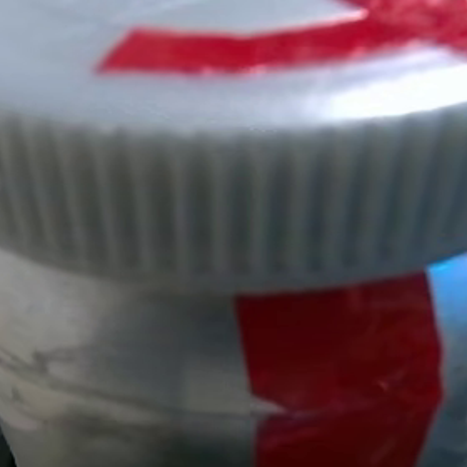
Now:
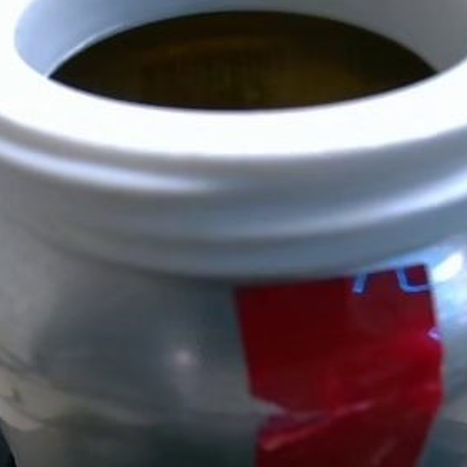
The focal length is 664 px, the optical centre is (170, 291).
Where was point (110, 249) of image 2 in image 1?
moved
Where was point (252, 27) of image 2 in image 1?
out of view
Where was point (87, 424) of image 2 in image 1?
on the gripper
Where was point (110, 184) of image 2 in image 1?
moved
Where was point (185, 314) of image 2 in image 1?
moved
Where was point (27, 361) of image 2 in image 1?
on the gripper
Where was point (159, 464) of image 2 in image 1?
on the gripper
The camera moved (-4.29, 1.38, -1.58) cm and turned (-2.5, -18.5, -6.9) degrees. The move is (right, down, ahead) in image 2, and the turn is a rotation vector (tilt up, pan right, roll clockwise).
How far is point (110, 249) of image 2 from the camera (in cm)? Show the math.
Match in image 1: it moved, so can't triangulate
Depth ≈ 5.3 cm
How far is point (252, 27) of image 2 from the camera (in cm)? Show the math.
Match in image 1: out of view, so can't triangulate
Depth ≈ 8.2 cm
